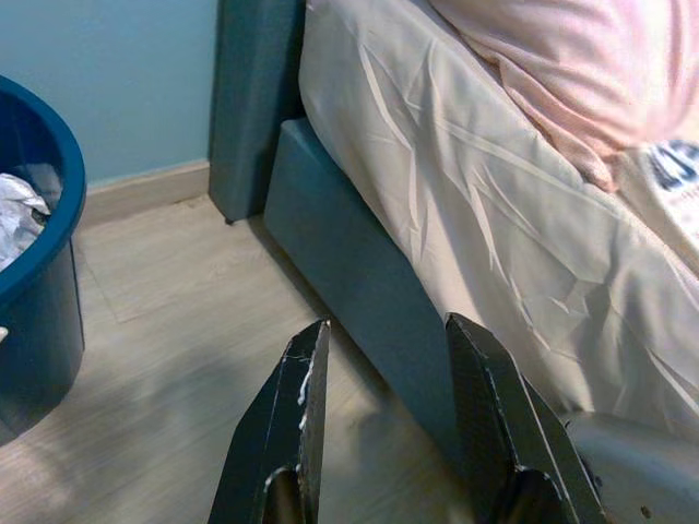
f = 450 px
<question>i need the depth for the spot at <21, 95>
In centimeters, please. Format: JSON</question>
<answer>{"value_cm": 37.4}</answer>
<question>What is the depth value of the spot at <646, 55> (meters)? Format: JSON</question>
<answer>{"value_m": 0.327}</answer>
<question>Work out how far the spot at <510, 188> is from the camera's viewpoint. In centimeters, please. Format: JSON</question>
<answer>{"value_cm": 35.2}</answer>
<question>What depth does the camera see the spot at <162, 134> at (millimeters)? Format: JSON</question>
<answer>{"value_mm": 631}</answer>
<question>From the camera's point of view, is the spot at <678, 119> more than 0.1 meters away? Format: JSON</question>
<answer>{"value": true}</answer>
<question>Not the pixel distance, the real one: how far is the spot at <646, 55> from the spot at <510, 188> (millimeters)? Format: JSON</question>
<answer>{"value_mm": 134}</answer>
